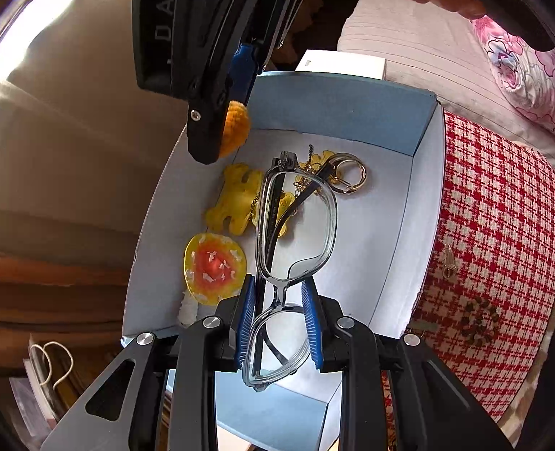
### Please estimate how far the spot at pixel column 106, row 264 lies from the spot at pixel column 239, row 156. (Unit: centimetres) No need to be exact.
roughly 64 centimetres

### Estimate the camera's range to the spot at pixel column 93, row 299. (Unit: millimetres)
roughly 476 millimetres

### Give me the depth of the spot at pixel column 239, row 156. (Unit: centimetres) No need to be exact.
roughly 32 centimetres

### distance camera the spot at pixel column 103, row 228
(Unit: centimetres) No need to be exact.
roughly 55 centimetres

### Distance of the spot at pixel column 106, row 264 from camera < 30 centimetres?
no

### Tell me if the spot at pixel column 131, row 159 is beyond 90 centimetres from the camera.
no

